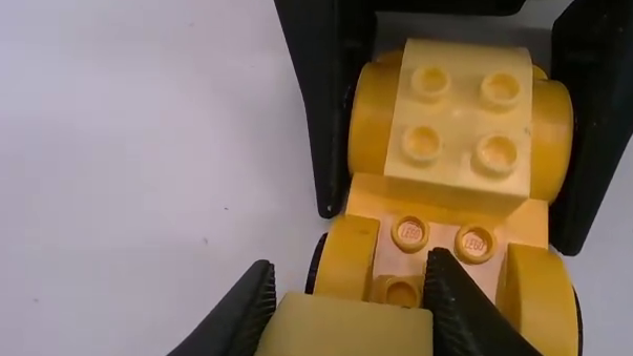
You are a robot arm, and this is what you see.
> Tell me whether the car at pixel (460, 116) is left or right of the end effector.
Right.
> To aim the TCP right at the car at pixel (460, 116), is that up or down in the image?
Up.
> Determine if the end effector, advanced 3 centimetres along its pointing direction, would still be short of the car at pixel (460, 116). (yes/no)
No.
